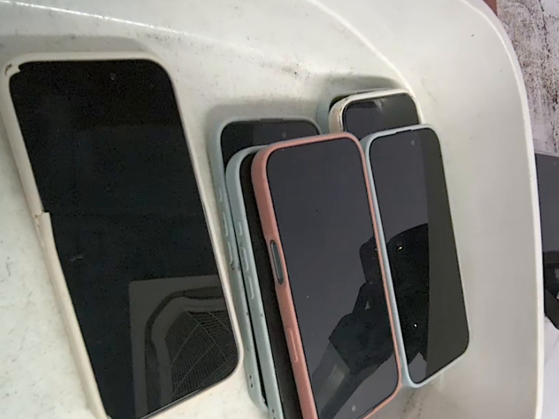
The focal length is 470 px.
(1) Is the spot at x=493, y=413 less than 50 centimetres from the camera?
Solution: yes
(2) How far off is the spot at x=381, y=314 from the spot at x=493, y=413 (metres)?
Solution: 0.11
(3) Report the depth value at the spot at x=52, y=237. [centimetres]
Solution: 19
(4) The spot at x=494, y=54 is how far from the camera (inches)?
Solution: 12
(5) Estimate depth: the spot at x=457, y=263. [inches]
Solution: 13
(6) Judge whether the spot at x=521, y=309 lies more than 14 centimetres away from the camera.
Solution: yes
